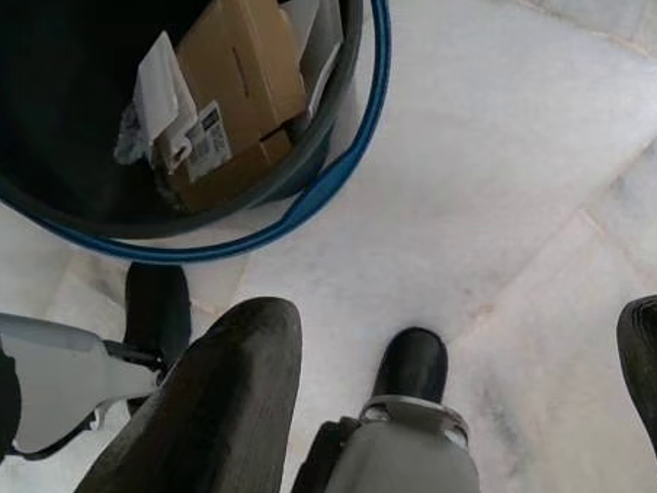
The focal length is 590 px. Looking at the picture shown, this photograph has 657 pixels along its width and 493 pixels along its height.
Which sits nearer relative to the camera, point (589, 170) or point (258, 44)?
point (258, 44)

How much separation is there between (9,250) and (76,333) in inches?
11.99

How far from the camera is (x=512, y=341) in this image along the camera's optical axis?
0.613 meters

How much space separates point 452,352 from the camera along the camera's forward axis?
2.039ft

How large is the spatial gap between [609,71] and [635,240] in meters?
0.183

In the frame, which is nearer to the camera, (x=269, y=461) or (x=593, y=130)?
(x=269, y=461)

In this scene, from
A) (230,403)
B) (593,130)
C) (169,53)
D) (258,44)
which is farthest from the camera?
(593,130)

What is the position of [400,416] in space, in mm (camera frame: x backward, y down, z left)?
(-307, 92, -38)

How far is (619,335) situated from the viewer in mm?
99

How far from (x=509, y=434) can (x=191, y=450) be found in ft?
2.023

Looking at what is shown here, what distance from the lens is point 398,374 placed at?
1.882 ft

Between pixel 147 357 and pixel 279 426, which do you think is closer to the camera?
pixel 279 426

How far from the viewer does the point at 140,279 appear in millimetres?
648

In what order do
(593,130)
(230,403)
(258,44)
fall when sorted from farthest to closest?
1. (593,130)
2. (258,44)
3. (230,403)

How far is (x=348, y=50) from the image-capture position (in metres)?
0.417

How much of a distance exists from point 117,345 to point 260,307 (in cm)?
47.7

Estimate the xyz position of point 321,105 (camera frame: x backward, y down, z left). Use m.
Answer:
(-0.416, -0.099, 0.005)

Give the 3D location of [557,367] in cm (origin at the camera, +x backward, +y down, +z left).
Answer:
(-60.7, 13.1, -24.7)

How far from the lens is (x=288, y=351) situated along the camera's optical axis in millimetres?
94

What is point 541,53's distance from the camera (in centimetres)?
61.4

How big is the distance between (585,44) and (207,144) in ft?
1.360

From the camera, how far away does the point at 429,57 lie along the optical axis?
2.054 feet

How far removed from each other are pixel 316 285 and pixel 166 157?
20.7cm
